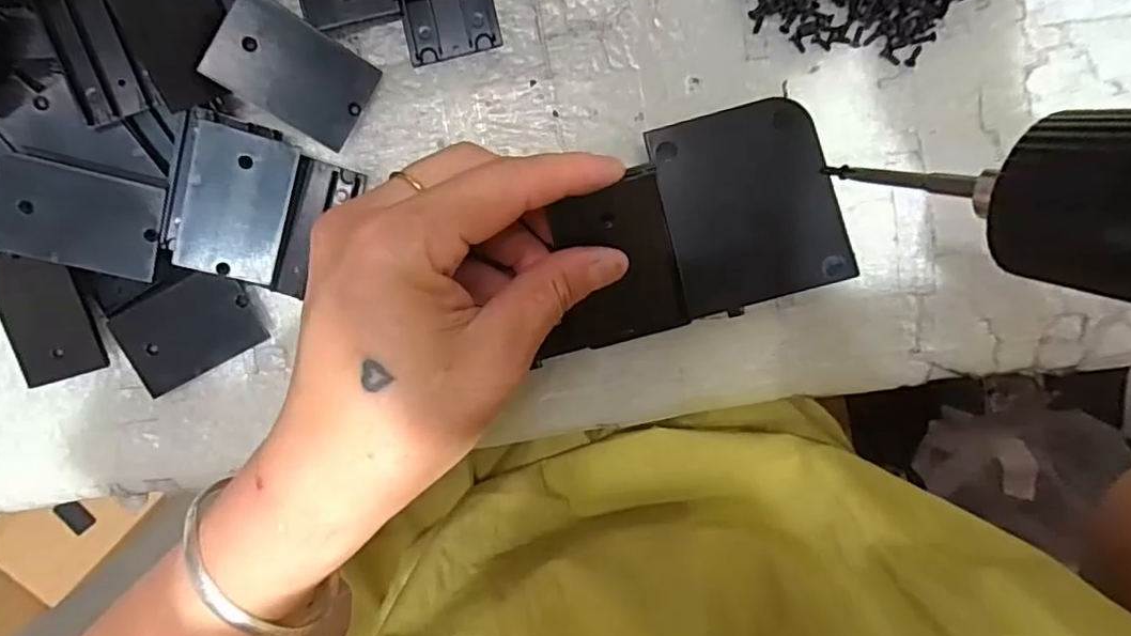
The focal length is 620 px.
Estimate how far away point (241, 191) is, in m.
0.234
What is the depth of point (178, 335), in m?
0.247
